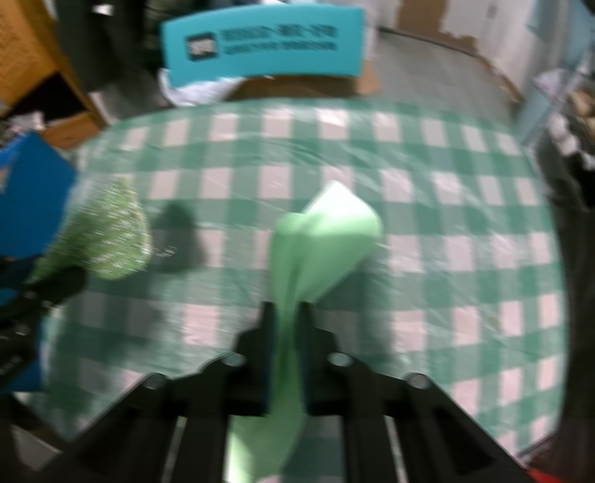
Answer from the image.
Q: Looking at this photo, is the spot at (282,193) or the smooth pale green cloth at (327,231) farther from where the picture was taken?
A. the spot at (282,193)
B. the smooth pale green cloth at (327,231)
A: A
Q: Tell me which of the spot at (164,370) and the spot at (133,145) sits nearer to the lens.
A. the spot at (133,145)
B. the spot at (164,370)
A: B
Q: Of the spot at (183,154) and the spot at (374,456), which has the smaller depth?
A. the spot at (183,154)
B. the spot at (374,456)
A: B
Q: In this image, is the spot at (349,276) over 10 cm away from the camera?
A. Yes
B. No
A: A
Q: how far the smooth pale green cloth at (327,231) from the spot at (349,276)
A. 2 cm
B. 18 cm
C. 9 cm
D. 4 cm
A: C
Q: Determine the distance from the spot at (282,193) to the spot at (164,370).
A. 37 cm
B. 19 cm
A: B
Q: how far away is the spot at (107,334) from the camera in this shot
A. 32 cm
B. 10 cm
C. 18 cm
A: C
